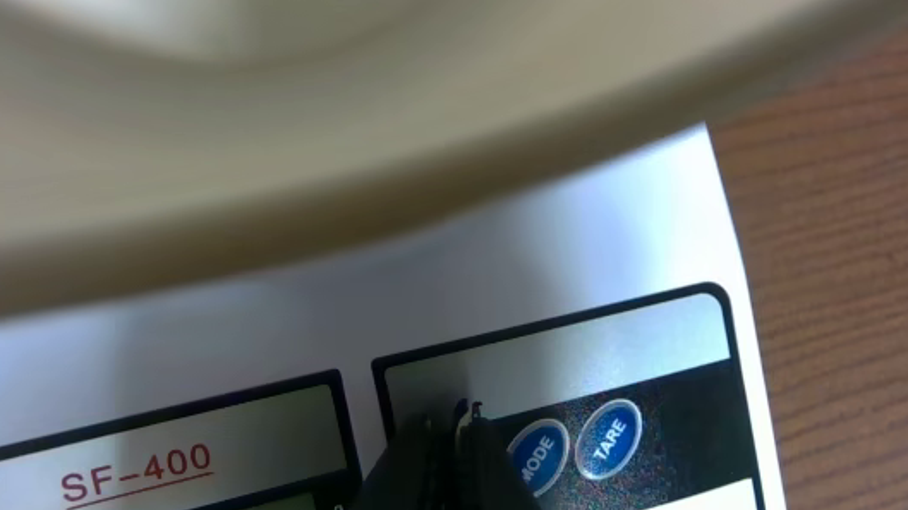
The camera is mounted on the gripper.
Measured end to end, the TARE button at (x=608, y=437) is approximately 16 mm.
The distance from the camera to the TARE button at (x=608, y=437) is 102 mm.
The blue MODE button at (x=531, y=454) lies at roughly 100 mm from the camera.
